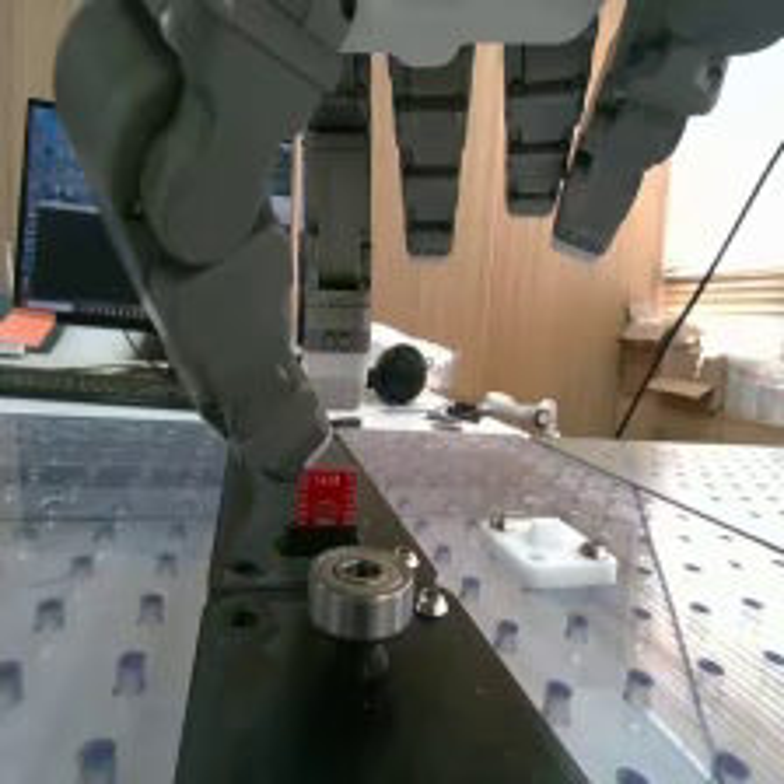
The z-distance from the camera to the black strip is 9.7 cm.
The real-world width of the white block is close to 2.6 cm.
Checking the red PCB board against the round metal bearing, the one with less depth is the round metal bearing.
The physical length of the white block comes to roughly 4.3 cm.
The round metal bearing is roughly 2.2 cm across.
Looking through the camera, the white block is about 17.7 cm away.
